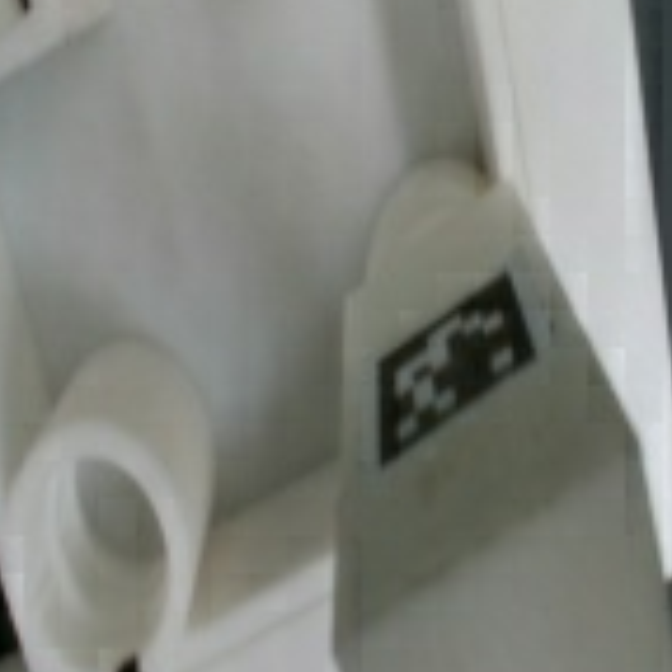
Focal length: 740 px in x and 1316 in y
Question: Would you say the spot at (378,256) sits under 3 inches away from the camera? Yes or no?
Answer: no

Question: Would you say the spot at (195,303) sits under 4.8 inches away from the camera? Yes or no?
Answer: no

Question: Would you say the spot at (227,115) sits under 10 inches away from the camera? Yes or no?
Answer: yes

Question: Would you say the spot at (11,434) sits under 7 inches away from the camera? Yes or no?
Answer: yes

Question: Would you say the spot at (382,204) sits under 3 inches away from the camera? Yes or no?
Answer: no

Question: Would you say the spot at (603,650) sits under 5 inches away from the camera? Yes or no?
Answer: yes

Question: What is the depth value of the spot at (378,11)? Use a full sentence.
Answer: The distance between the lens and the spot at (378,11) is 5.9 inches.

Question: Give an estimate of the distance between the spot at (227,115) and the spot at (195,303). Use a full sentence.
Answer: The segment joining the spot at (227,115) and the spot at (195,303) has a length of 0.9 inches.

